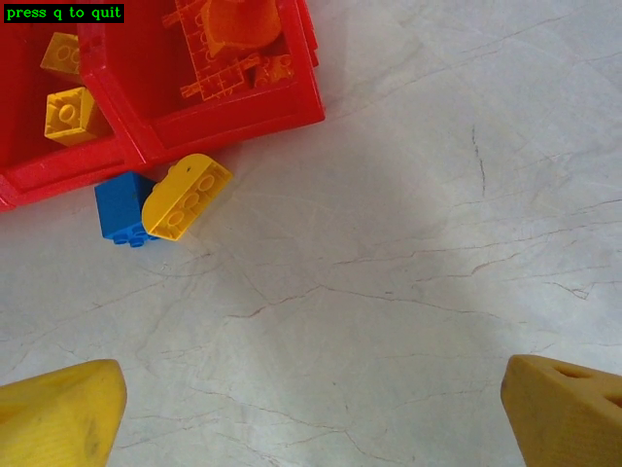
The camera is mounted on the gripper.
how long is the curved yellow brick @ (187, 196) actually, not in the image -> 64 mm
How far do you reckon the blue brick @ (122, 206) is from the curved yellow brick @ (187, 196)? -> 45 mm
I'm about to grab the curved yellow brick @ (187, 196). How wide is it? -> 34 mm
